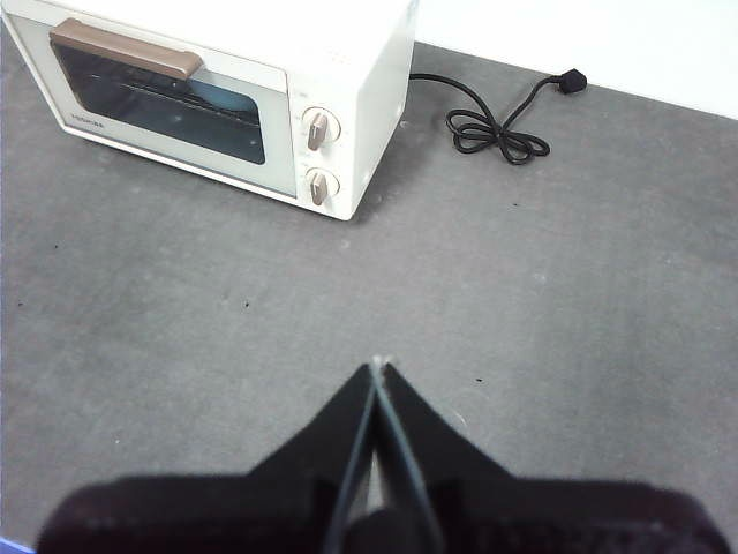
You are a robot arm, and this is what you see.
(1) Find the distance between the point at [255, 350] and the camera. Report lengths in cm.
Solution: 51.0
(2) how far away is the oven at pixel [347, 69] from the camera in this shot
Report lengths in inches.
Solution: 17.2
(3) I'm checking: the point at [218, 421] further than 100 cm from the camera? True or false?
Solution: false
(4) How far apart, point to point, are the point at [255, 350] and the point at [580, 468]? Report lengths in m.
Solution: 0.325
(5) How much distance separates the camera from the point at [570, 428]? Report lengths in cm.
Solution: 50.0
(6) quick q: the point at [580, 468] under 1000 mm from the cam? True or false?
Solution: true
